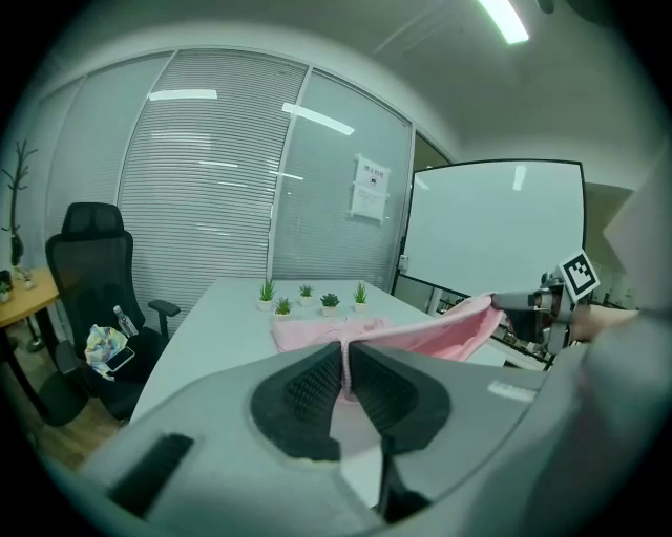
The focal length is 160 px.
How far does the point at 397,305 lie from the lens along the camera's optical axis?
804mm

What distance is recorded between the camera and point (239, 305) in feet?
1.834

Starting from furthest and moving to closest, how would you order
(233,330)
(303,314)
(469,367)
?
(303,314) > (233,330) > (469,367)

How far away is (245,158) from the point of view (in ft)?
2.466

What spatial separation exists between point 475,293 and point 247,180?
1.543 m

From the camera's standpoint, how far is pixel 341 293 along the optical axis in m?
0.890

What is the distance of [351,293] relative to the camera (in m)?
0.910

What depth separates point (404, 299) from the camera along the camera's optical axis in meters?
1.795

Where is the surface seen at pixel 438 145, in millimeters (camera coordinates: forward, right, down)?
(1457, 1179, -1462)

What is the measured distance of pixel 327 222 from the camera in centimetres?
109.3

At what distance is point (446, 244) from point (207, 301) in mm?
1378

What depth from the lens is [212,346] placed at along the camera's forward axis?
320mm

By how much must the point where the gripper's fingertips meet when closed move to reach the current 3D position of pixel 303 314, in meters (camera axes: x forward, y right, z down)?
(0.487, -0.152, 0.137)

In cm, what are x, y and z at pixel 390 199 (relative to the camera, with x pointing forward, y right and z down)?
(130.1, 43.3, -58.2)

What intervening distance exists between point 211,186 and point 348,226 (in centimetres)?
94.0

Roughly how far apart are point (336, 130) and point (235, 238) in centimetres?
102.7

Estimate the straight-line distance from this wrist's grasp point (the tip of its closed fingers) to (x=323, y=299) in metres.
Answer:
0.505

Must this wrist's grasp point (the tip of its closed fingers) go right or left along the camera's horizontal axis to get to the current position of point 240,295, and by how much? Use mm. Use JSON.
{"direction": "left", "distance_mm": 466}

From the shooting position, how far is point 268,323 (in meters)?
0.490

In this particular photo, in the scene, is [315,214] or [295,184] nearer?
[295,184]

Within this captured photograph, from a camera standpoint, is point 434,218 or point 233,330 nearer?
point 233,330

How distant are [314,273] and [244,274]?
1.560 ft

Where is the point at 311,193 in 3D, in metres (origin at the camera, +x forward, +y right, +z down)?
(0.994, -0.196, -0.484)

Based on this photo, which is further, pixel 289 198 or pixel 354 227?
pixel 354 227

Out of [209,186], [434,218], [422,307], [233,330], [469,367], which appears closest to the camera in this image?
[469,367]

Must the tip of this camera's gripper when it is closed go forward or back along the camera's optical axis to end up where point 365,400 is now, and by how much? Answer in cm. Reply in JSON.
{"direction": "back", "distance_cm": 2.3}

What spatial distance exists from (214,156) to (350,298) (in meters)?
1.138
